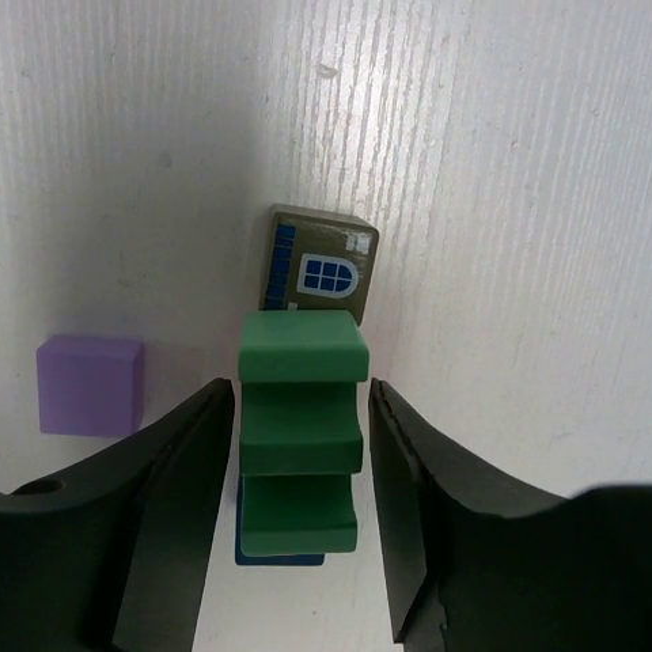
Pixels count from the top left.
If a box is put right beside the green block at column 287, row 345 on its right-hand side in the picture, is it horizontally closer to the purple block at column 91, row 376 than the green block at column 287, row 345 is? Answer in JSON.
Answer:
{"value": "no"}
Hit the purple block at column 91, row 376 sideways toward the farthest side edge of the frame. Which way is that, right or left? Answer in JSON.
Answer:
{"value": "right"}
